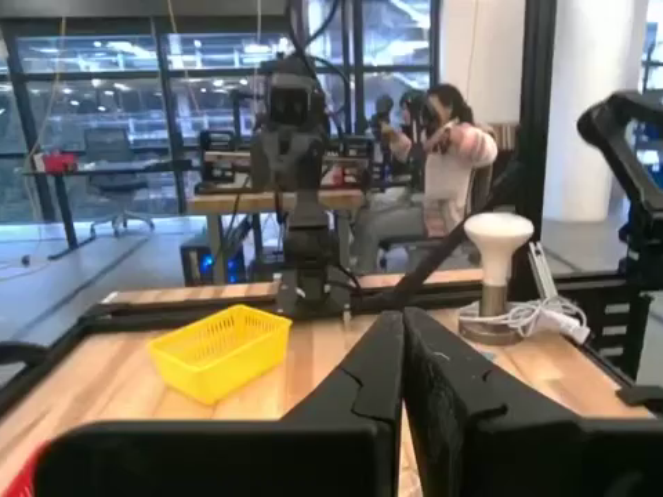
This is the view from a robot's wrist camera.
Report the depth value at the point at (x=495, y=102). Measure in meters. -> approximately 3.60 m
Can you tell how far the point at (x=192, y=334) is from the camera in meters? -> approximately 0.62 m
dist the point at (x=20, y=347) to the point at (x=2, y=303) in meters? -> approximately 3.17 m
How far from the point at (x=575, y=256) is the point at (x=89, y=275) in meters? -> approximately 3.67 m
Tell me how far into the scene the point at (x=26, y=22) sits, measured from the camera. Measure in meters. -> approximately 4.08 m
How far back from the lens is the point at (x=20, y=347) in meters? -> approximately 0.62 m
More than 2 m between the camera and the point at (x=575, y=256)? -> yes
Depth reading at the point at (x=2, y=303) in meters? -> approximately 3.19 m
